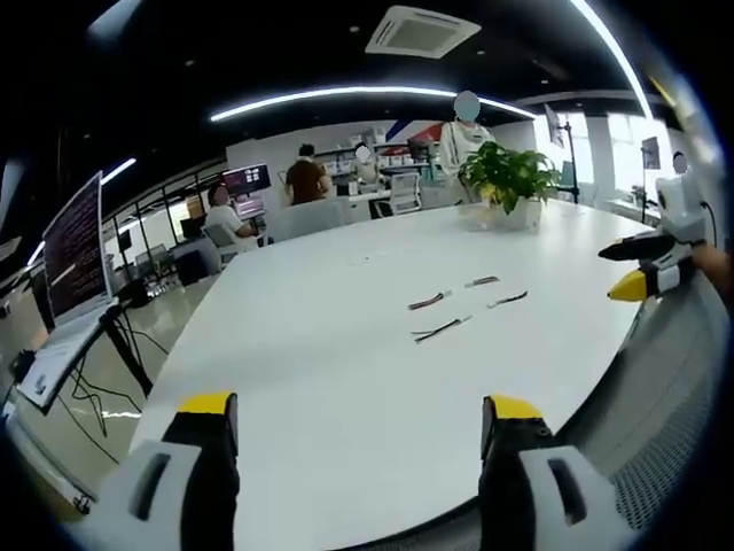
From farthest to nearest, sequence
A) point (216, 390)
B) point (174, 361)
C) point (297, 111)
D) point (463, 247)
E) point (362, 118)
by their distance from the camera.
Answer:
point (362, 118), point (297, 111), point (463, 247), point (174, 361), point (216, 390)

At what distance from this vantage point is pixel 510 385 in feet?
0.71

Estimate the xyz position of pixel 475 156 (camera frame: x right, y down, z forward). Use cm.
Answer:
(42.2, -48.9, 74.6)

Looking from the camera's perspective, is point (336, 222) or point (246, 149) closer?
point (336, 222)

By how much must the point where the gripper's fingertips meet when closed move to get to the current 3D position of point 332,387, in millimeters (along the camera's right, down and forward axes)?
(-35, 69, 145)

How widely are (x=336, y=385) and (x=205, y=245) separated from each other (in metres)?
4.34

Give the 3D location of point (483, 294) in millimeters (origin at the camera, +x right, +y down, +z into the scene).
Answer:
(216, 14, 398)

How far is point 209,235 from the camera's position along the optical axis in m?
2.05

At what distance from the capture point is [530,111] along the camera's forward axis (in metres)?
3.63

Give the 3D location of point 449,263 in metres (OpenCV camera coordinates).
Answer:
(0.205, -0.055, 0.552)

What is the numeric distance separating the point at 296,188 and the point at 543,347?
258.3 cm

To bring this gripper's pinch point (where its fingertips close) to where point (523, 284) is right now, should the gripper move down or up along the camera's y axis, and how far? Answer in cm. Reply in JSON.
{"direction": "up", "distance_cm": 5.5}

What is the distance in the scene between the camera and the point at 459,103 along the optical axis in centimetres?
129.3

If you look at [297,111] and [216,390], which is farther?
[297,111]

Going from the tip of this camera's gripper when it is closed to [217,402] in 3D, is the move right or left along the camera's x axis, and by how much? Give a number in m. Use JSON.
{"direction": "left", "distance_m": 0.063}

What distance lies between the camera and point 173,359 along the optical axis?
1.151 feet

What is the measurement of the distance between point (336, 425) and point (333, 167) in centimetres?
555.4

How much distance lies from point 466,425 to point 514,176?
780 millimetres

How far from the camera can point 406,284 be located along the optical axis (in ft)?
1.61

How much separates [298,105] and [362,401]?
17.700 ft

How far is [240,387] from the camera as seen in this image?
0.28 m

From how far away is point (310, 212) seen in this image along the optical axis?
121.7cm

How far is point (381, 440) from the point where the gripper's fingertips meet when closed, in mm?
119

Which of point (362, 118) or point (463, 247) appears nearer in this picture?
point (463, 247)

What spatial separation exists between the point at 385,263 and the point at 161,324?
10.756ft

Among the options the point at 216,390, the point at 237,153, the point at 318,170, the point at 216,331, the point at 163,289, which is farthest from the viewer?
the point at 237,153

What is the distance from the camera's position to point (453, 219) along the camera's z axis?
1.00 metres
